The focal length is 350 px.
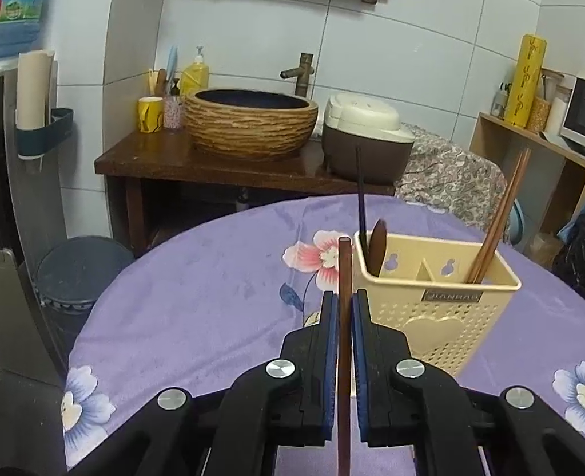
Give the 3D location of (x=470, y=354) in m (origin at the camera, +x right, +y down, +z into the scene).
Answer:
(0.168, 0.117, 0.296)

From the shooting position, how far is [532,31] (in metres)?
1.02

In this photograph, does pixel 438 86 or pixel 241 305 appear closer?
pixel 241 305

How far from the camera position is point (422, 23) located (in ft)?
3.41

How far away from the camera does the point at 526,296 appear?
0.48 metres

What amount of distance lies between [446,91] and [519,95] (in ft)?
0.96

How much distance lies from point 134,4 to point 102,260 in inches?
28.06

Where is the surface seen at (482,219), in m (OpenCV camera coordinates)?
(0.545, -0.049, 0.907)

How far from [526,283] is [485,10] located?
1.13 m

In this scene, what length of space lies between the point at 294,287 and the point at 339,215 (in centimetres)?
21.8

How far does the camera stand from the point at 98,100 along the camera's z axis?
0.76 m

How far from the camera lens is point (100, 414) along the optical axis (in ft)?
0.85

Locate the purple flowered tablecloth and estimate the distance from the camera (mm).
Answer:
[206, 286], 442 mm

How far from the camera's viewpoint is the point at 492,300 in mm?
253

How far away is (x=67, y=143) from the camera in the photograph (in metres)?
0.81

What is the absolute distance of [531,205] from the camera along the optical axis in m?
1.13

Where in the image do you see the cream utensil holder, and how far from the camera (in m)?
[434,309], 0.259 m

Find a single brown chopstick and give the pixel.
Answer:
(342, 428)

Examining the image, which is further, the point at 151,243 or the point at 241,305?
the point at 151,243

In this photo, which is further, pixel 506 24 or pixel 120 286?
pixel 506 24
